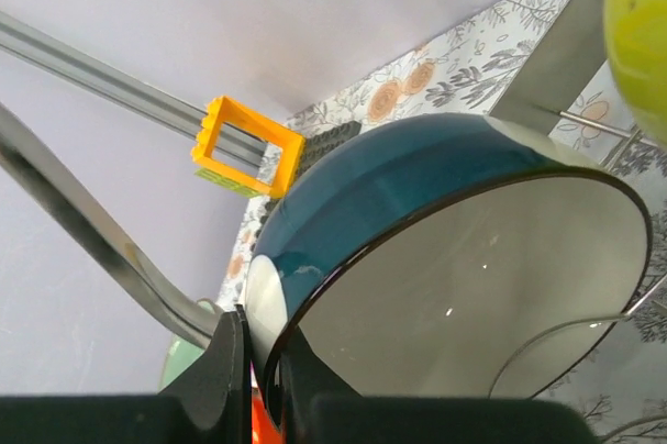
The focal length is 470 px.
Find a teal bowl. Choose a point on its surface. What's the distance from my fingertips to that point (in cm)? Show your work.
Where the fingertips would meet: at (266, 316), depth ≈ 14.9 cm
Teal bowl: at (454, 237), depth ≈ 16.0 cm
Ahead = object depth - fingertip depth = 16.0 - 14.9 = 1.1 cm
Right of the fingertips ≈ 6.3 cm
Down from the fingertips ≈ -2.5 cm
Straight-line distance = √(ahead² + right² + down²) = √(1.1² + 6.3² + (-2.5)²) = 6.9 cm
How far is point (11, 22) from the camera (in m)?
0.508
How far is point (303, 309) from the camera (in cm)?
10.3
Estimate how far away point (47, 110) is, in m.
0.547
